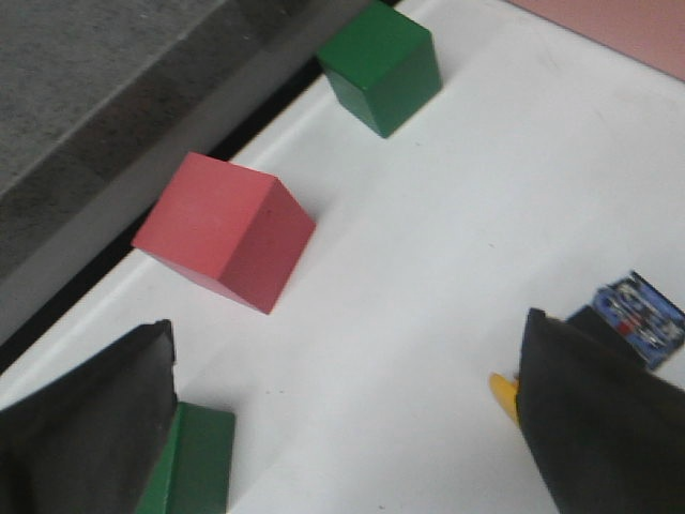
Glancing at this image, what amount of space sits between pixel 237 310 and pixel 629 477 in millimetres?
253

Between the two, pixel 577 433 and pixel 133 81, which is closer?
pixel 577 433

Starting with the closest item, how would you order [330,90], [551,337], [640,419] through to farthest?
[640,419]
[551,337]
[330,90]

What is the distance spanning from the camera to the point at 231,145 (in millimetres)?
351

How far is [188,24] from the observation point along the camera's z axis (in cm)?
27.7

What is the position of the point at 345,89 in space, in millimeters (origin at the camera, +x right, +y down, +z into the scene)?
(1, -84, 308)

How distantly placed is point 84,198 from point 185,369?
112mm

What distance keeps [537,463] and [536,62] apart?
0.267 metres

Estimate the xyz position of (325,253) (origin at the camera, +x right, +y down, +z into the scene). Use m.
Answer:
(-0.010, 0.012, 0.303)

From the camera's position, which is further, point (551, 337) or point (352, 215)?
point (352, 215)

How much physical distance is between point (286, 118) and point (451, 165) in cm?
12.1

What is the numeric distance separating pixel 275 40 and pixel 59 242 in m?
0.174

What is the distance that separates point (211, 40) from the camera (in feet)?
0.939

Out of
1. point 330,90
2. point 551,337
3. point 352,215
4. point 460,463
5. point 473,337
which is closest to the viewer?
point 551,337

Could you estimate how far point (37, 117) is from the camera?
0.283 m

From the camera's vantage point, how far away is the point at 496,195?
28.4cm

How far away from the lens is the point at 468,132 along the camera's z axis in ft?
1.006

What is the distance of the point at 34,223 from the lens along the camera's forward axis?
0.286 metres

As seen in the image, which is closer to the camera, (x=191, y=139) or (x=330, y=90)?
(x=191, y=139)

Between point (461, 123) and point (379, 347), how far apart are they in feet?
0.458

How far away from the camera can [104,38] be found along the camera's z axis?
0.297 m

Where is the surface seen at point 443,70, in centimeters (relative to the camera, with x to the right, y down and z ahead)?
(6.3, -10.3, 33.2)

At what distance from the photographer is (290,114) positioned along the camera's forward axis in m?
0.357
